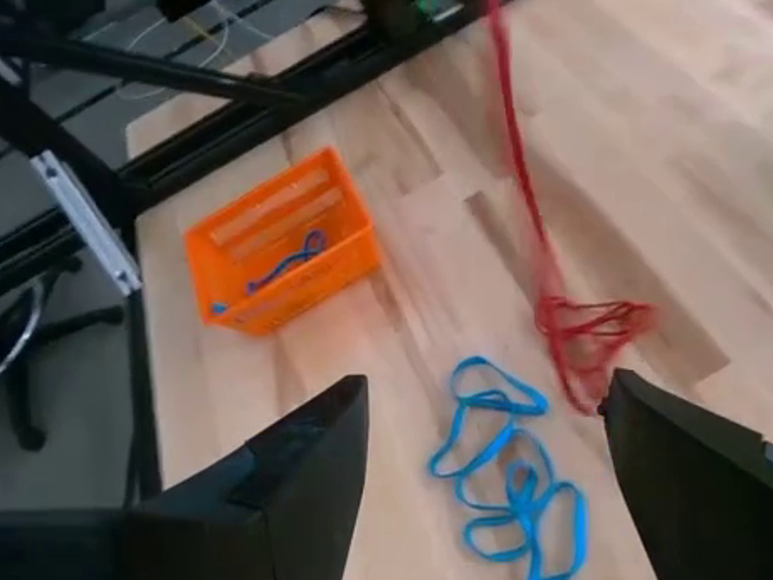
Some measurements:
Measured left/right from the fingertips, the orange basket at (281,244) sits sixteen centimetres left.
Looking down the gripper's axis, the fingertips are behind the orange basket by thirty-nine centimetres.
